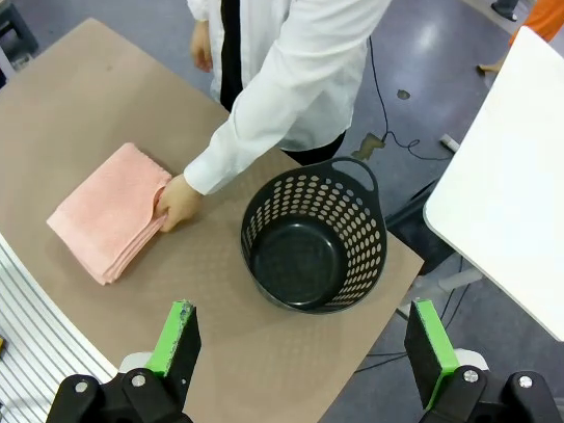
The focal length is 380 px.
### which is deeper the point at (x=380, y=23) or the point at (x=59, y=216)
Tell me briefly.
The point at (x=380, y=23).

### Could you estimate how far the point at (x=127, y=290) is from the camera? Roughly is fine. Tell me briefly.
71 cm, roughly.

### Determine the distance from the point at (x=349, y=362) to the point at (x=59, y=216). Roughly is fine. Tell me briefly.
approx 67 cm

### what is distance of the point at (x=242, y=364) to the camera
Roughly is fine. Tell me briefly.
Depth: 69 cm.

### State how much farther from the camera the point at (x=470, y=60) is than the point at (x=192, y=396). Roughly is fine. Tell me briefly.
The gap is 170 cm.

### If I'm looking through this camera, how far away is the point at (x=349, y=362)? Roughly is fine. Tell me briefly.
Approximately 72 cm.

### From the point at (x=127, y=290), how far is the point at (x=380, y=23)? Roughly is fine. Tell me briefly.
roughly 245 cm

